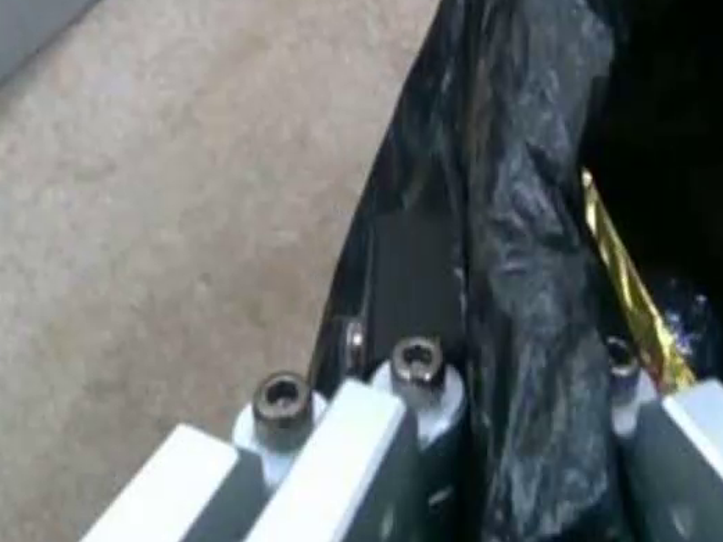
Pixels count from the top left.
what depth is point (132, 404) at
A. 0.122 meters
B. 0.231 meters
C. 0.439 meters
C. 0.439 meters
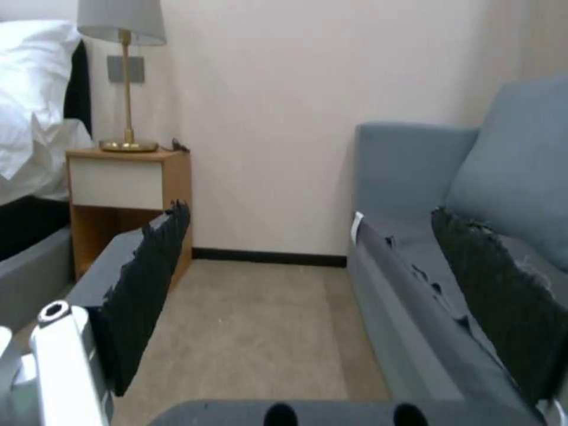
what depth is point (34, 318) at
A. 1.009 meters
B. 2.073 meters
A. 1.009 meters
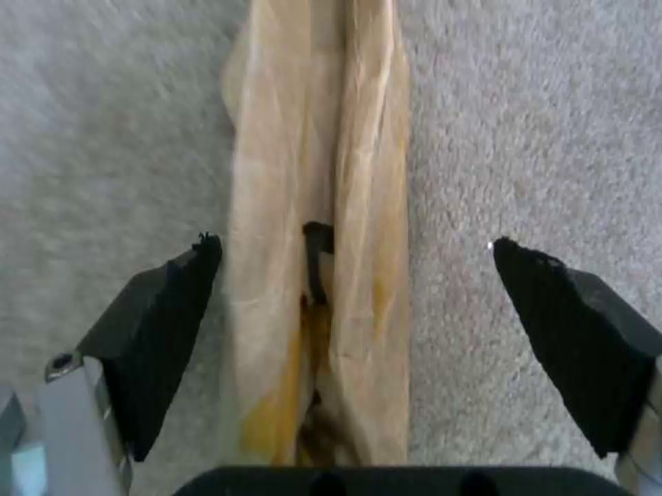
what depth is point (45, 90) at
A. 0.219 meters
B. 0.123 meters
B. 0.123 meters
